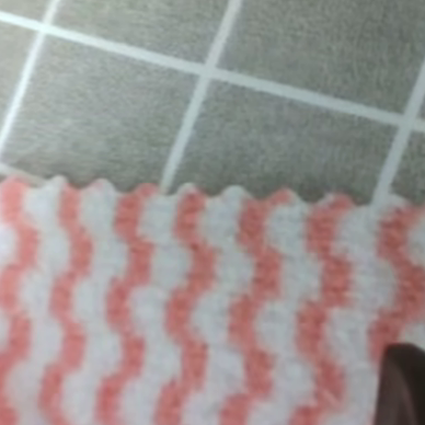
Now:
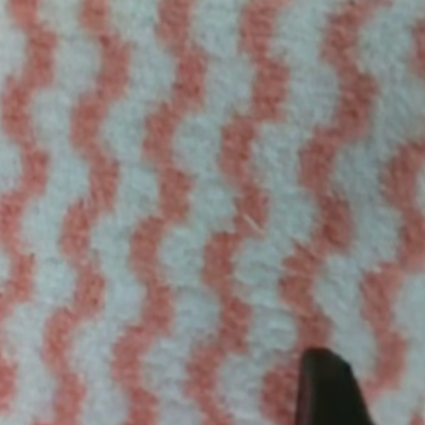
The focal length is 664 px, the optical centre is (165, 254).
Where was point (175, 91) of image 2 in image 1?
[255, 284]
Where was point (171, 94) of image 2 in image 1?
[251, 287]
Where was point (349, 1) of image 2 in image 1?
[397, 210]
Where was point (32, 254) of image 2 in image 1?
out of view
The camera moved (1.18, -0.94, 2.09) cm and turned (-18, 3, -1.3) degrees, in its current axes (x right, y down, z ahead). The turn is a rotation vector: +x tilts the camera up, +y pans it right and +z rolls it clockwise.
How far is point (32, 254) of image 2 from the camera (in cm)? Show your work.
Same point in image 1: out of view, so can't triangulate
Depth by eye ≈ 16.0 cm
